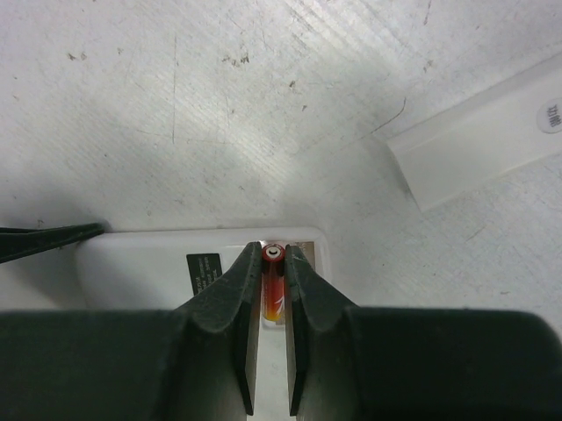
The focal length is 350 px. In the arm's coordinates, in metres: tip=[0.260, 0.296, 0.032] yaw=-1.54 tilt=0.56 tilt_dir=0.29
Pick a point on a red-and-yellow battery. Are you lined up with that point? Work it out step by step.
Red-and-yellow battery: at (272, 253)
Where the gripper would land: (272, 252)
Error right in the image ≈ 0.001 m
Error up in the image ≈ 0.002 m
Image right, in the arm's axes = (cos(yaw), sin(yaw)) = (cos(-1.54), sin(-1.54)) = (0.031, -1.000)
Image up, in the arm's axes = (-sin(yaw), cos(yaw)) = (1.000, 0.031)
Move = error right × image right + error up × image up = 0.001 × (0.031, -1.000) + 0.002 × (1.000, 0.031) = (0.002, -0.001) m
New position = tip + move = (0.260, 0.296) + (0.002, -0.001) = (0.262, 0.295) m
Length of the move = √(0.002² + (-0.001)²) = 0.002 m
Lined up (within 0.02 m)? 0.002 < 0.02, so yes
